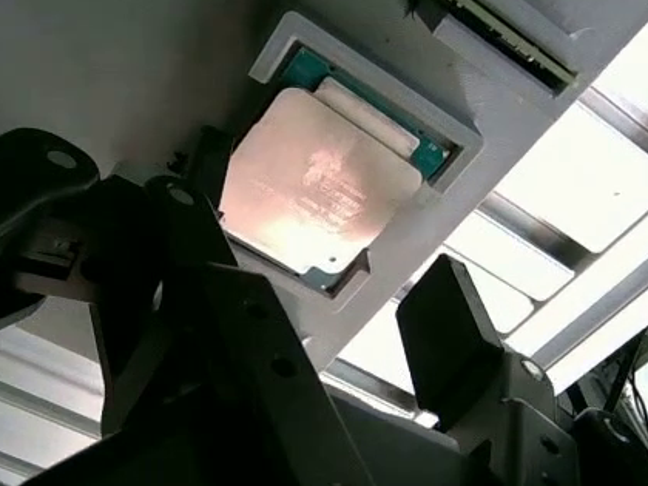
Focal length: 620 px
The cpu at [318, 192] is at a depth of 15.4 cm.
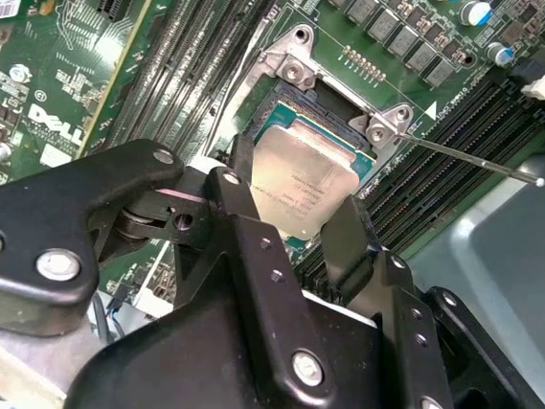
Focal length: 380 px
The thin lever at [478, 163] is at a depth of 12.5 cm.
